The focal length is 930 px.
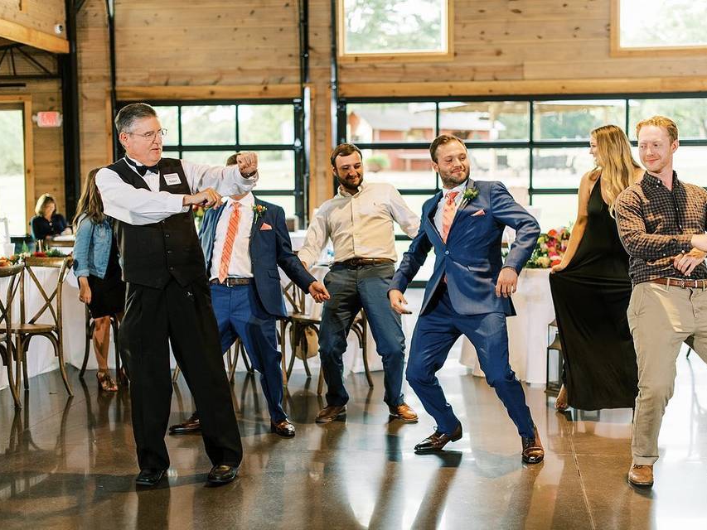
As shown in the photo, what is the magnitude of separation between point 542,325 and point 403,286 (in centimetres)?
214

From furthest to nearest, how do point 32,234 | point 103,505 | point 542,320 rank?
point 32,234 → point 542,320 → point 103,505

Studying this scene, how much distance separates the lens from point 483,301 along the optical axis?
4487mm

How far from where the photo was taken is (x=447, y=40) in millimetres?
12115

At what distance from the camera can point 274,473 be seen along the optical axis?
176 inches

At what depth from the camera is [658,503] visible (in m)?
3.92

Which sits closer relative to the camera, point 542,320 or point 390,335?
point 390,335

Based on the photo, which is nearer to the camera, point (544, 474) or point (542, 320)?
point (544, 474)

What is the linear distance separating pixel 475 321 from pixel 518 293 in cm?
216

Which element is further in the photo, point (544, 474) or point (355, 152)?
point (355, 152)

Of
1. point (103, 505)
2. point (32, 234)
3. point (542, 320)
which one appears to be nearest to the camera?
point (103, 505)

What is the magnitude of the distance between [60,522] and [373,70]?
9405 mm

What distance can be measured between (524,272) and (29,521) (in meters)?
3.80

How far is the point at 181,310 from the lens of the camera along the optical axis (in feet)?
13.9

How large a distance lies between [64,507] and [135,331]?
816 mm

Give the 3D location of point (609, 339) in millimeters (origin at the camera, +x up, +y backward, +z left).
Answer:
(-437, -5426, -1509)

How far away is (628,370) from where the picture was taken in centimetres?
538

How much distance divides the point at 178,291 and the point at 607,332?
8.55 feet

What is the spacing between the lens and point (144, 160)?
13.7 ft

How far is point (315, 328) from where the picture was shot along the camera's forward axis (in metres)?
6.48

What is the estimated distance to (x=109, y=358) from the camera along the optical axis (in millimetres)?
7516

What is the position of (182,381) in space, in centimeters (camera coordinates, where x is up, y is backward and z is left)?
(-87, -692, 127)

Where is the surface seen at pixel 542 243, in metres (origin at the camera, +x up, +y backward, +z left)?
(0.15, -6.63, -1.36)
